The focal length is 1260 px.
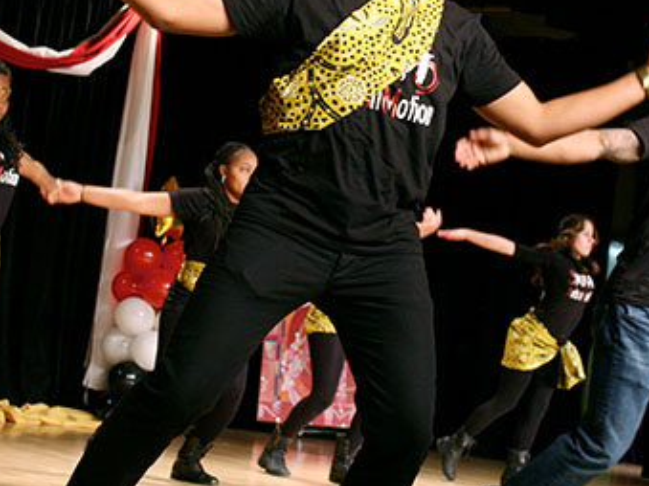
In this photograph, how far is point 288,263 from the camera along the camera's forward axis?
7.95ft

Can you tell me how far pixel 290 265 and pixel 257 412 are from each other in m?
7.50

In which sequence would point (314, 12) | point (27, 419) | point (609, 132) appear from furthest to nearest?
point (27, 419), point (609, 132), point (314, 12)

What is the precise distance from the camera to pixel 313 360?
598cm

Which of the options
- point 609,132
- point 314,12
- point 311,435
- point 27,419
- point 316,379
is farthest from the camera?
point 311,435

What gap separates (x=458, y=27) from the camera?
101 inches

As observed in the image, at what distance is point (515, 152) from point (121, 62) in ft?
22.0

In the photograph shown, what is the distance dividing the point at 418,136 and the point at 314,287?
0.36 meters

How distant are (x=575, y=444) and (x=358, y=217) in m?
1.29

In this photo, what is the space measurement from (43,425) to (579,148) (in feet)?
19.7

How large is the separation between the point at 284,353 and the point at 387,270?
23.9 ft

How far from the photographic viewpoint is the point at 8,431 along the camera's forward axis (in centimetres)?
748

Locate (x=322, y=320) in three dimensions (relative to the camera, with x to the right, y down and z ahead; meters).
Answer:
(-0.01, 0.35, 5.81)

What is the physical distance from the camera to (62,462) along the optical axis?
5.95 meters

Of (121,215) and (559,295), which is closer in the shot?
(559,295)

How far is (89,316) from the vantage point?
9.32 meters

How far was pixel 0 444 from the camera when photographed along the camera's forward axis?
6.48 metres

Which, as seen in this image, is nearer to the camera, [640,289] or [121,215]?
[640,289]

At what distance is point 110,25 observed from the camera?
7.03 metres

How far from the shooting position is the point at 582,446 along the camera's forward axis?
338 cm

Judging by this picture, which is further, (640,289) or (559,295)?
(559,295)

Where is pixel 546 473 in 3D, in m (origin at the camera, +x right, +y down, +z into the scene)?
(0.61, 0.63, 3.43)

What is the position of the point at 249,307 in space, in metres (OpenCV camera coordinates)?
(-0.14, 0.12, 2.42)
